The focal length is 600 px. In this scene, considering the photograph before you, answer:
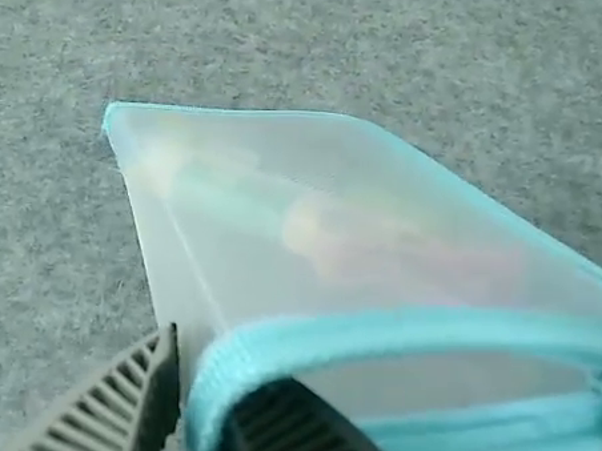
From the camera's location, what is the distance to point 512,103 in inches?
13.45

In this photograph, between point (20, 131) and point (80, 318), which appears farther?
point (20, 131)

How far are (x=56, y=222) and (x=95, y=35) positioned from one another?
0.111m

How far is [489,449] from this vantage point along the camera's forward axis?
0.120m

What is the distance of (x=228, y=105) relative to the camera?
308mm

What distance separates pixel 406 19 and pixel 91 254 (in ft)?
0.733

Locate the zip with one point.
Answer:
(404, 339)

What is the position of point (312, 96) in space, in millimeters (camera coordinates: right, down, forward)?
(6, -67, 321)

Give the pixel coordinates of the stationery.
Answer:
(361, 225)

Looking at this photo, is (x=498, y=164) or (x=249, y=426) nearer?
(x=249, y=426)

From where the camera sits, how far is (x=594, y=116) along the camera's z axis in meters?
0.347

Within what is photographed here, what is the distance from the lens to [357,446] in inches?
3.45

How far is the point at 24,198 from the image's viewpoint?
0.264 metres

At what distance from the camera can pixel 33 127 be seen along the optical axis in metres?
0.282

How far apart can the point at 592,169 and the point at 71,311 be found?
0.269 metres

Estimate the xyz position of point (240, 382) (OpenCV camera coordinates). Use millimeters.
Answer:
(-10, 26, 97)

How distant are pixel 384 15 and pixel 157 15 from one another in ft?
0.419

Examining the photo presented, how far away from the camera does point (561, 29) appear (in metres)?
0.375

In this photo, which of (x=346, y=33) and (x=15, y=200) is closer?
(x=15, y=200)
